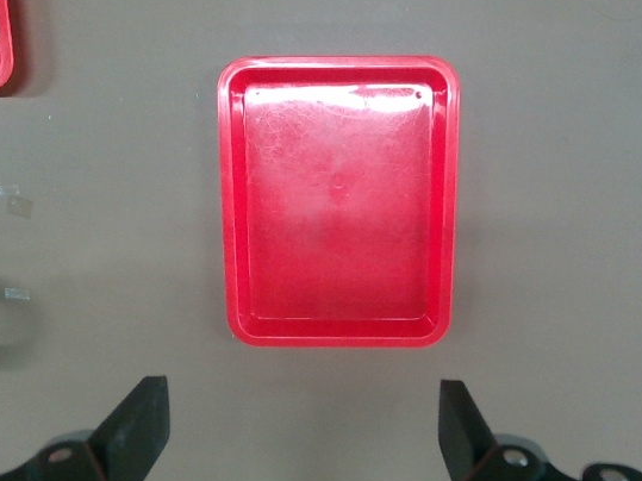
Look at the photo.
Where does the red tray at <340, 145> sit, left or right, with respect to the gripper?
right
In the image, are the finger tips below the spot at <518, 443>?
no
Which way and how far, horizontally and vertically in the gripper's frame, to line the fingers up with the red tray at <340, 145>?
right by 1.6 cm / up by 10.4 cm
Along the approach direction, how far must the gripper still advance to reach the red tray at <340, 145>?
~38.9 cm
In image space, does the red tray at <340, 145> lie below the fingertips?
no
